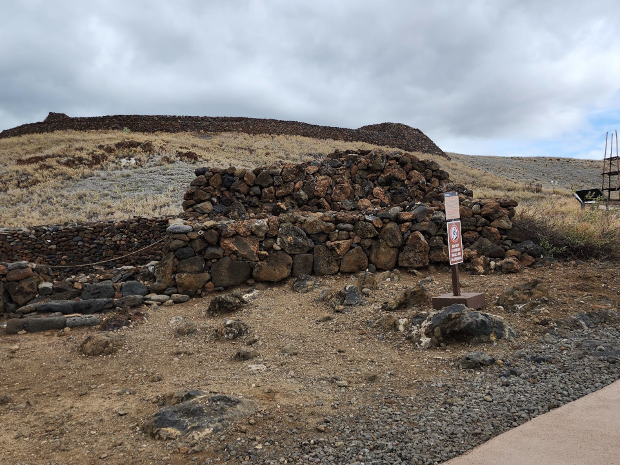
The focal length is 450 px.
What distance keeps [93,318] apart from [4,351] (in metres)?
1.27

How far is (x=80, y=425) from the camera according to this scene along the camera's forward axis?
3.85 metres

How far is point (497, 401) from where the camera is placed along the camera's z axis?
3586 mm

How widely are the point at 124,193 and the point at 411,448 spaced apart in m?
17.7

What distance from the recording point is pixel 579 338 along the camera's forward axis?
4741 millimetres

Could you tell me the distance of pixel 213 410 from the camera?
12.0 ft

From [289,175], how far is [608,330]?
8134 millimetres

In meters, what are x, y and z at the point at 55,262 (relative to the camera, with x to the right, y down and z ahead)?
(-6.78, 0.81, 12.00)

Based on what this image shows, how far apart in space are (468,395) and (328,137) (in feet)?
109

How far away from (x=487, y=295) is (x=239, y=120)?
102 feet

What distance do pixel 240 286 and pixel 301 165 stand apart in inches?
185

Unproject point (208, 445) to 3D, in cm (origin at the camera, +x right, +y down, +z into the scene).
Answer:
(-74, 155, 329)

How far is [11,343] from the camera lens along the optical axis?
20.9 feet

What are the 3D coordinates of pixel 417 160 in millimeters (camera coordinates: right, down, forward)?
(2871, -1923, 12144)

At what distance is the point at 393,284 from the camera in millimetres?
7709

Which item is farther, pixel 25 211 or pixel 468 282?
pixel 25 211

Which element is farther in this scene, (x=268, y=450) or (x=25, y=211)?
(x=25, y=211)

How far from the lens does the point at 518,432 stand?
3090 mm

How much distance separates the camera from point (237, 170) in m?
11.8

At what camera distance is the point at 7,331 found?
6.88 m

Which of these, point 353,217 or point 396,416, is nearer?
point 396,416

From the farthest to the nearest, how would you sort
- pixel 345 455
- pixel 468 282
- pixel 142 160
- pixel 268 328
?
1. pixel 142 160
2. pixel 468 282
3. pixel 268 328
4. pixel 345 455

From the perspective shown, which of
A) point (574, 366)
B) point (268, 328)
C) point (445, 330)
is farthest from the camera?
point (268, 328)
